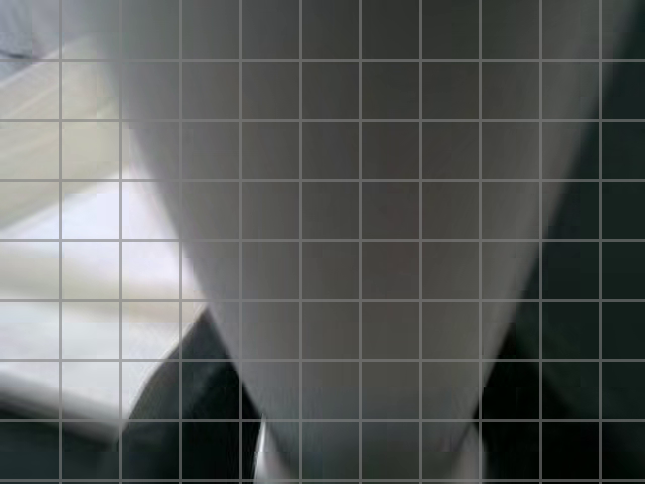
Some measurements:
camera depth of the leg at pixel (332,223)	4 cm
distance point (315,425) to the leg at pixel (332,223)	3 cm
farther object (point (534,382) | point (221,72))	Point (534,382)
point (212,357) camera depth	6 cm
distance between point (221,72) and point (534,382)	6 cm
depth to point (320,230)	5 cm
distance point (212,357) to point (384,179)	4 cm
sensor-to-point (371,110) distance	4 cm
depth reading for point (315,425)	6 cm
